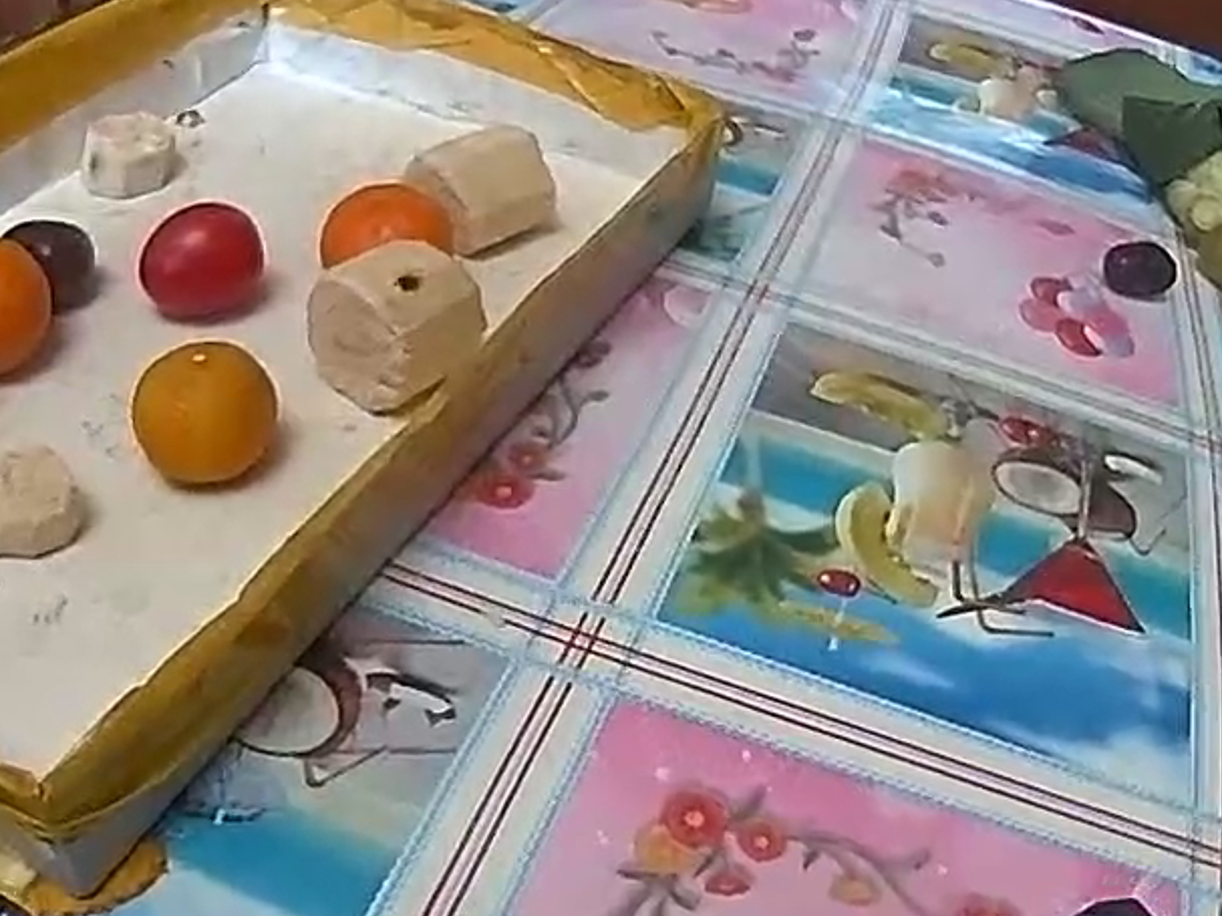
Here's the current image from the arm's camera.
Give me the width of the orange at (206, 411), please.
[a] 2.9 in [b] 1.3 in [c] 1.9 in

b

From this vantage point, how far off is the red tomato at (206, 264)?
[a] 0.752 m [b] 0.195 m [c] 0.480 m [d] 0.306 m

d

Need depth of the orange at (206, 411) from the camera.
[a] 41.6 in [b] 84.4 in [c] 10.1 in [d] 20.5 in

c

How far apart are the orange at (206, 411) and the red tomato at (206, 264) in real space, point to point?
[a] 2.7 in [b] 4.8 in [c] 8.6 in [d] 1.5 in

a

